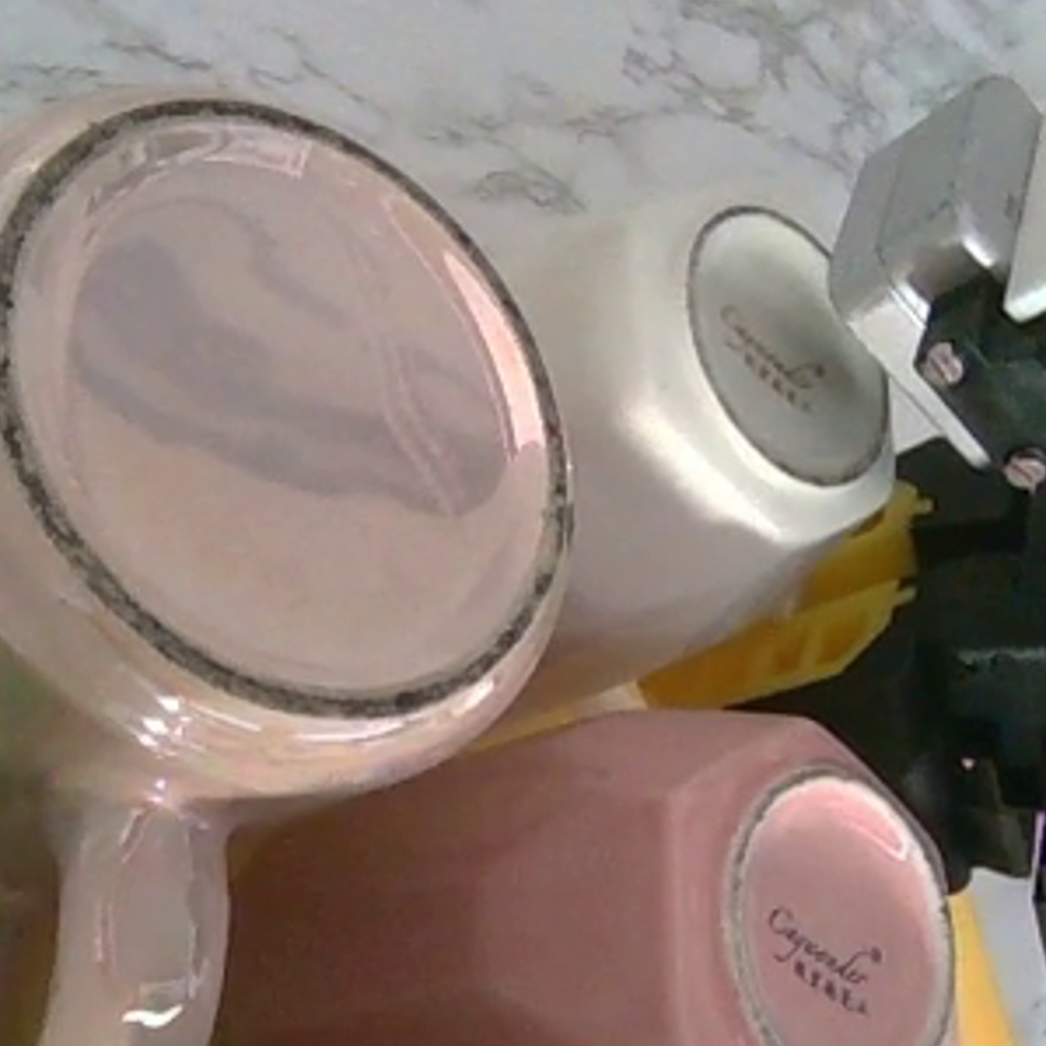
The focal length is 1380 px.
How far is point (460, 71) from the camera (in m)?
0.351
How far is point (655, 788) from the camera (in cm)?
18.5
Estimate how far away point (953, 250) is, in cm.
17.6
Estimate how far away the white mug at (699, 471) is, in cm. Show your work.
True span ≈ 7.0 cm
Endpoints: (699, 197), (699, 652)
Span in the image = 652 − 197 = 455 px
Distance from the camera = focal length × true span ÷ span in the image = 1380 × 7.0 ÷ 455 = 21.2 cm
